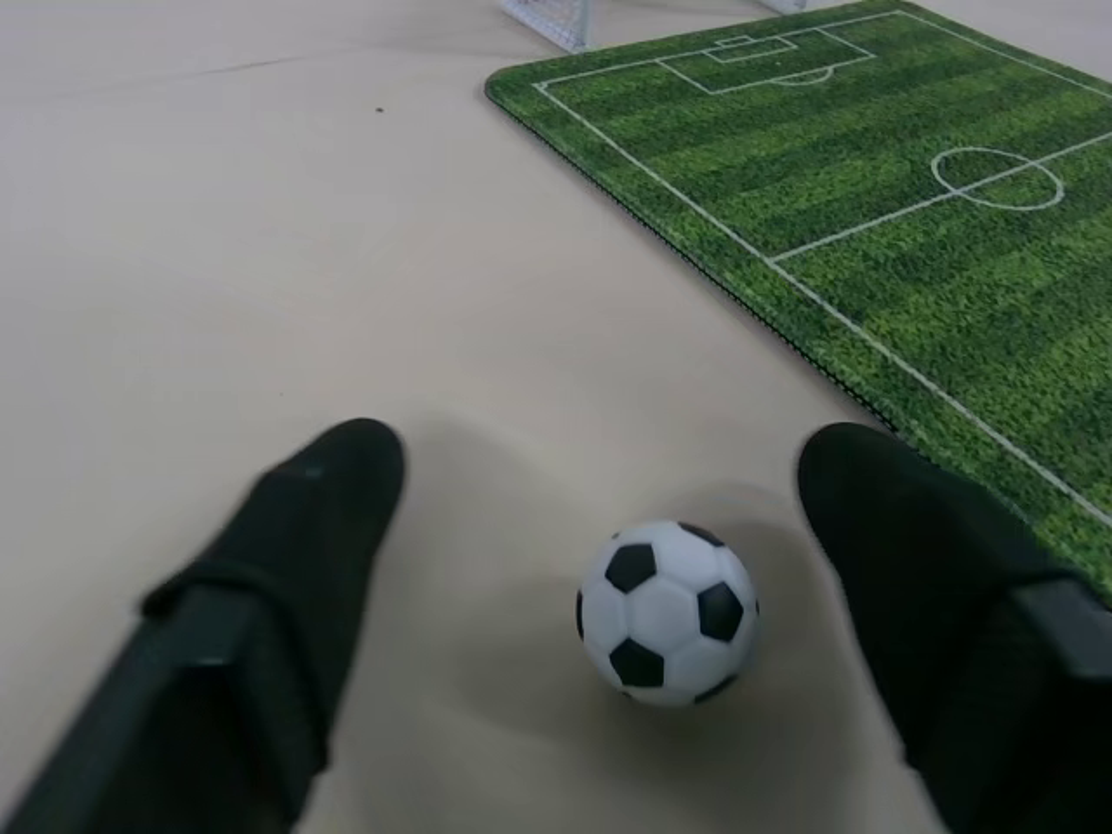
Width across the soccer ball, please. In cm, please.
Answer: Approximately 2.1 cm.
Please report the distance between the lens and the soccer ball. In cm, please.
Answer: 8.0 cm or so.
